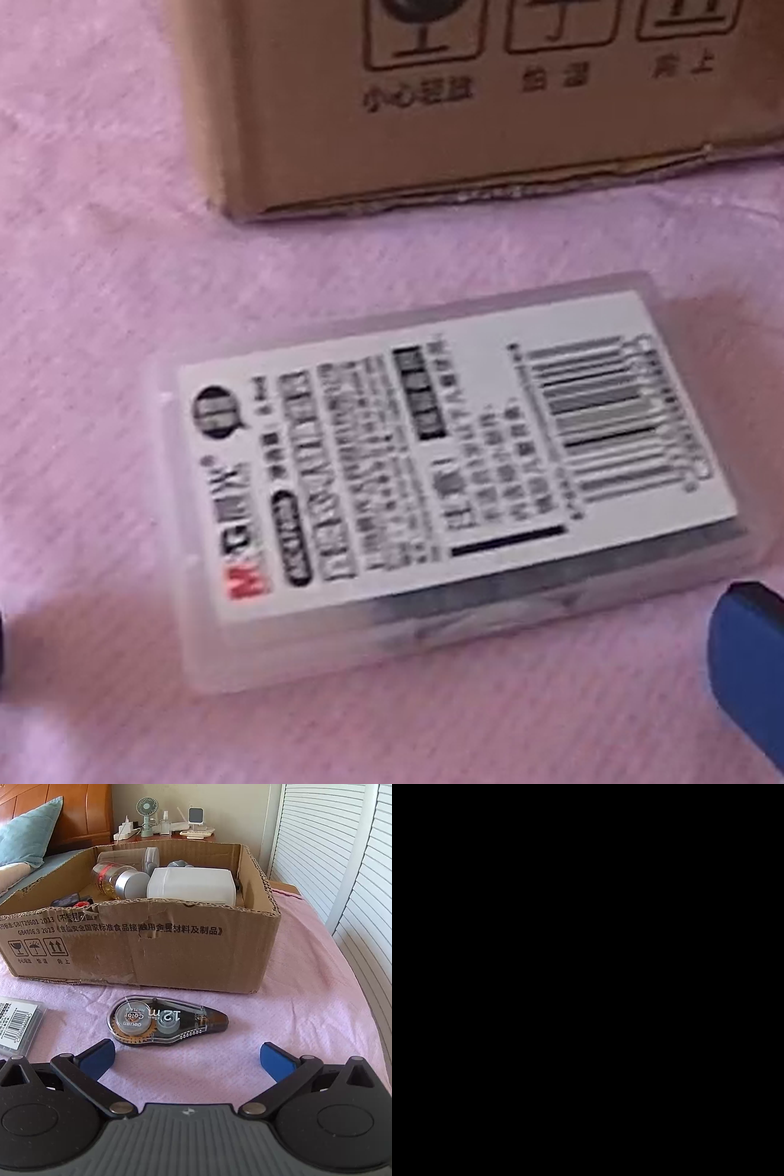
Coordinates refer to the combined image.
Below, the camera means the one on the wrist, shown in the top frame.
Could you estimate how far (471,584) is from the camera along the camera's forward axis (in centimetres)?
14.8

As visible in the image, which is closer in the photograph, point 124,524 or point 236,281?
point 124,524

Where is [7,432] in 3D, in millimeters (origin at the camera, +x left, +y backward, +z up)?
(64, -172, -7)

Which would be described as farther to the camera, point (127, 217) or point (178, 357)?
point (127, 217)

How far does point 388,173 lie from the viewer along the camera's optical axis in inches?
7.58

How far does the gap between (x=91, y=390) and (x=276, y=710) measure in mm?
64

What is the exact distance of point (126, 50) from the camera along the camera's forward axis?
0.756ft

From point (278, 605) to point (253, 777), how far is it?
0.080 feet

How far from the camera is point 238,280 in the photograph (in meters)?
0.191

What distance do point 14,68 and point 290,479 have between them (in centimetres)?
13.1

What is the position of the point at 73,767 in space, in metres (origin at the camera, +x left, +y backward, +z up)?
(0.044, -0.140, -0.053)

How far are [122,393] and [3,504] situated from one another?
2.8 centimetres

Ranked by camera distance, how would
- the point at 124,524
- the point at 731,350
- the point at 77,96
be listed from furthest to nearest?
the point at 77,96 > the point at 731,350 > the point at 124,524

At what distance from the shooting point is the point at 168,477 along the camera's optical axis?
16.7 cm

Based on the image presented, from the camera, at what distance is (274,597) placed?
0.480 feet

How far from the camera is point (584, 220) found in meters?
0.202

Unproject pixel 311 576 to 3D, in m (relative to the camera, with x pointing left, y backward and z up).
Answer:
(0.011, -0.148, -0.026)

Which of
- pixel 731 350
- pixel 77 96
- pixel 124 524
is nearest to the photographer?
pixel 124 524

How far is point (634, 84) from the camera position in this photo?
18.8 cm

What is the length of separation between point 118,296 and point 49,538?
4.8 cm

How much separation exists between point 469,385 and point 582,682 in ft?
0.160

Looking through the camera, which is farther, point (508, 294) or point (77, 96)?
point (77, 96)

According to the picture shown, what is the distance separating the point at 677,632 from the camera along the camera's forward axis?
6.10 inches
